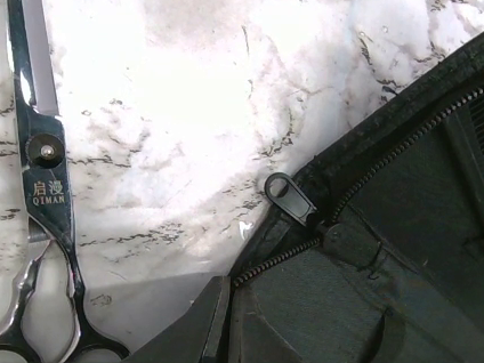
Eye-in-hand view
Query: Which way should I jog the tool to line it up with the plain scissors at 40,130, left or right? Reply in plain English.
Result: Left for the plain scissors at 40,130.
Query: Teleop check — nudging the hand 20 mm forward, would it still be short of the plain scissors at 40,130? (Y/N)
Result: N
